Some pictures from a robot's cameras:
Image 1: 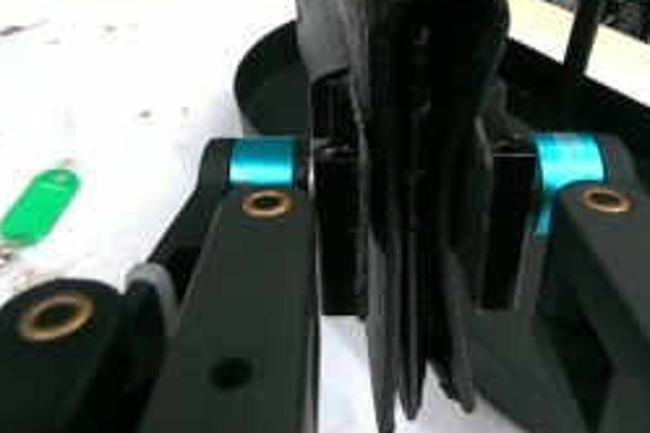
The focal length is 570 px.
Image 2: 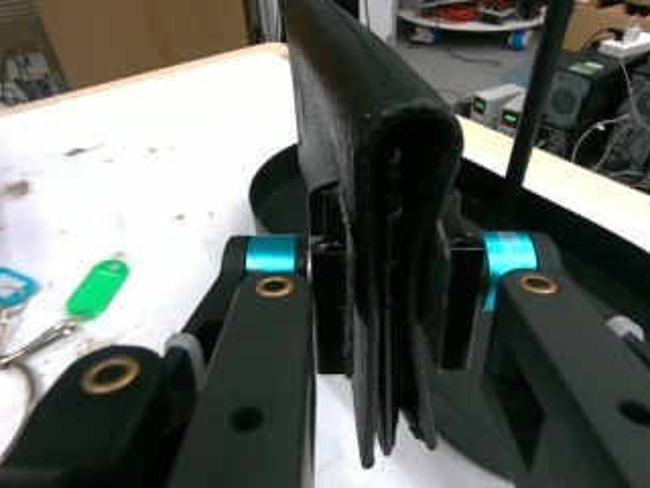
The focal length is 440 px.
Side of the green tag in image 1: left.
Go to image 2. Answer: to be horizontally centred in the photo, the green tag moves right.
